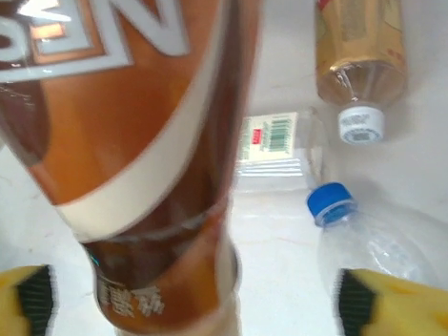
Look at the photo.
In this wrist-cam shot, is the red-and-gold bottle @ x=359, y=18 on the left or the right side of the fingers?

right

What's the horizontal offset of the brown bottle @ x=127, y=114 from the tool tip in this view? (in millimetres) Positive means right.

-11

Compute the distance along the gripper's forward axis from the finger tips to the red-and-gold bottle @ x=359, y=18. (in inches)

8.9

